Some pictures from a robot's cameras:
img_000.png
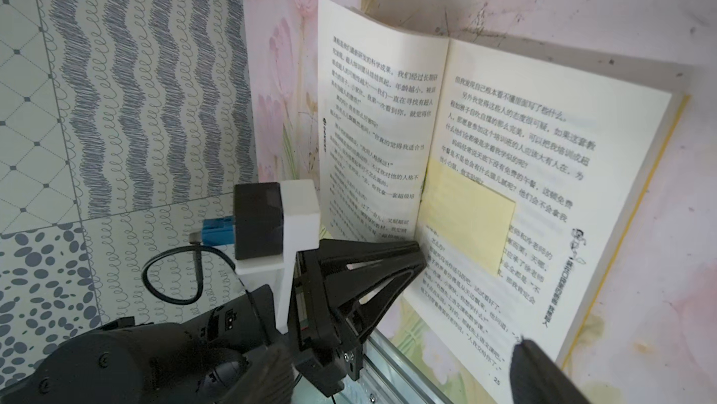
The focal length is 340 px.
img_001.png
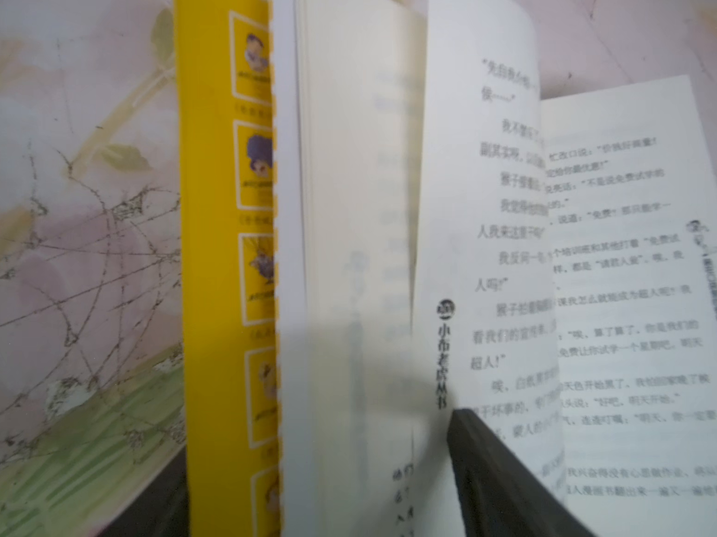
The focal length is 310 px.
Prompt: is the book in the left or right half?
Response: right

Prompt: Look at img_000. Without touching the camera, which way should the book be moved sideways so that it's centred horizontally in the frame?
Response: left

